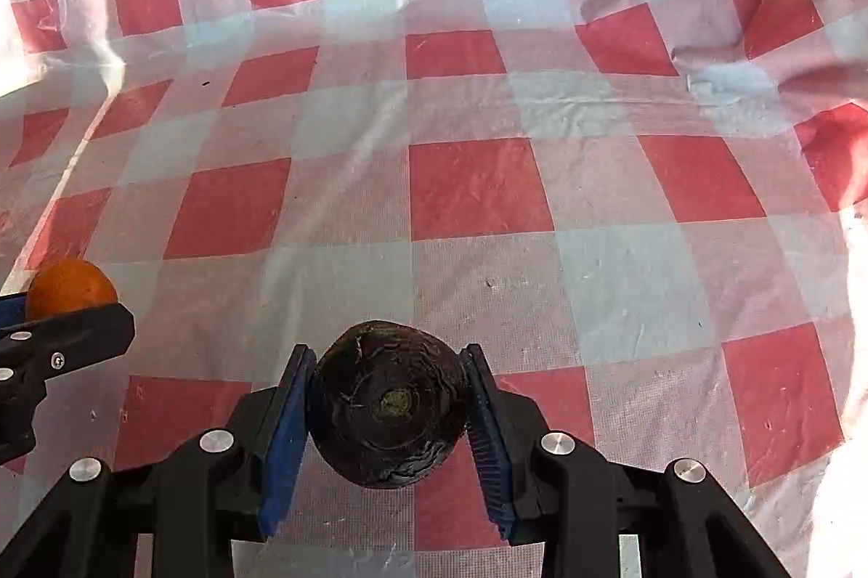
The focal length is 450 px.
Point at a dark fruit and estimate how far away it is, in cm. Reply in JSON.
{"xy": [386, 390], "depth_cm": 10.1}
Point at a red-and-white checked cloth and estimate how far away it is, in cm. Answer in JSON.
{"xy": [603, 99], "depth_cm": 21.0}
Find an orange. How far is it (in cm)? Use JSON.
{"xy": [67, 285], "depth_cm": 12.6}
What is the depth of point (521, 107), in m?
0.21
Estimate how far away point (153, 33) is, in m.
0.29
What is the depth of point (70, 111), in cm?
30.0
